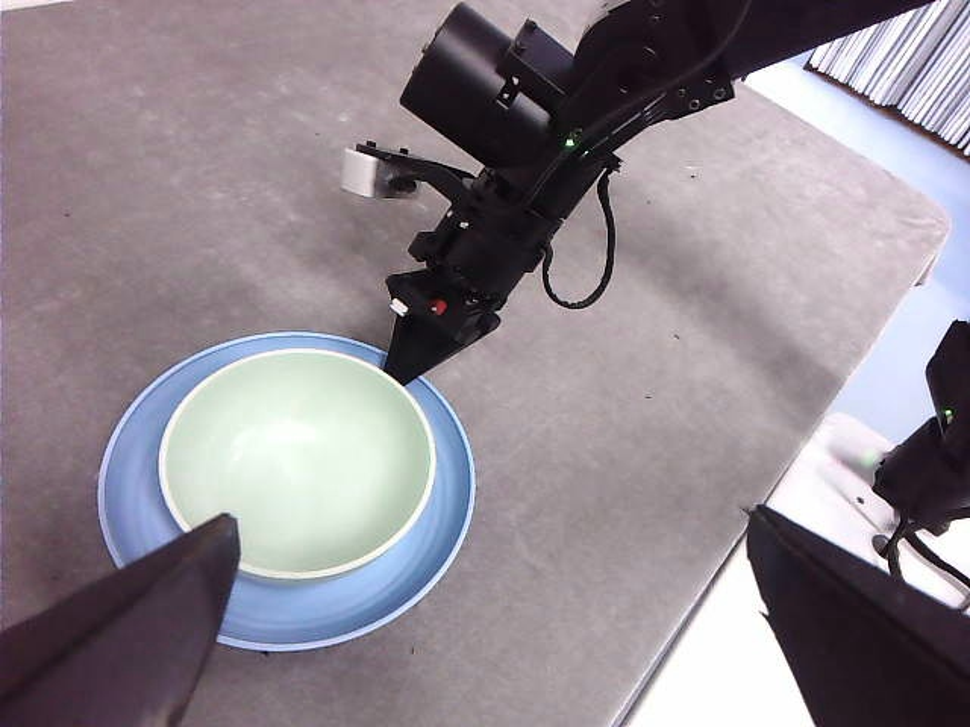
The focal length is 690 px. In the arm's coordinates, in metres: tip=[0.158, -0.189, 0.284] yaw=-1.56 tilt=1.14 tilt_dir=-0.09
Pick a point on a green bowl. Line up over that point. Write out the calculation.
Green bowl: at (296, 461)
Spot straight below the gripper: below the picture
Error right in the picture ≈ -0.072 m
Error up in the picture ≈ 0.184 m
Picture right, in the arm's axes = (cos(yaw), sin(yaw)) = (cos(-1.56), sin(-1.56)) = (0.011, -1.000)
Picture up, in the arm's axes = (-sin(yaw), cos(yaw)) = (1.000, 0.011)
Move = error right × picture right + error up × picture up = -0.072 × (0.011, -1.000) + 0.184 × (1.000, 0.011) = (0.183, 0.074) m
New position = tip + move = (0.158, -0.189) + (0.183, 0.074) = (0.341, -0.115) m
Length of the move = √(0.183² + 0.074²) = 0.197 m
Lined up to begin with (within 0.02 m)? 0.197 ≥ 0.02, so no
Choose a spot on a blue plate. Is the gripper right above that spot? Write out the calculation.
Blue plate: at (452, 492)
Spot straight below the gripper: below the picture
Error right in the picture ≈ 0.022 m
Error up in the picture ≈ 0.168 m
Picture right, in the arm's axes = (cos(yaw), sin(yaw)) = (cos(-1.56), sin(-1.56)) = (0.011, -1.000)
Picture up, in the arm's axes = (-sin(yaw), cos(yaw)) = (1.000, 0.011)
Move = error right × picture right + error up × picture up = 0.022 × (0.011, -1.000) + 0.168 × (1.000, 0.011) = (0.168, -0.020) m
New position = tip + move = (0.158, -0.189) + (0.168, -0.020) = (0.326, -0.209) m
Length of the move = √(0.168² + (-0.020)²) = 0.169 m
Lined up (within 0.02 m)? 0.169 ≥ 0.02, so no
